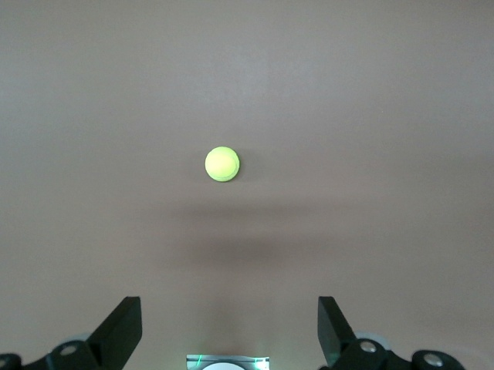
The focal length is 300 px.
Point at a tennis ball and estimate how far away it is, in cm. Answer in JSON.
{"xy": [221, 163], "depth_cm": 55.5}
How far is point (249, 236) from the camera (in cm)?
63.4
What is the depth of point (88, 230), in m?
0.642
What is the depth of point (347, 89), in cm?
57.3
